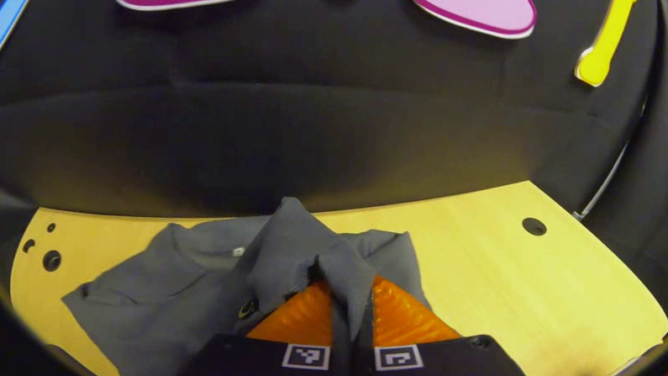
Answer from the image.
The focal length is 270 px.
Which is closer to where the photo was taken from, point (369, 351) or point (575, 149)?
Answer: The nearer one is point (369, 351).
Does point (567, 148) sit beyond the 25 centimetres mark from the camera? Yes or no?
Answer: Yes.
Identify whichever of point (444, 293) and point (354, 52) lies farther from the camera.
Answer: It's point (444, 293).
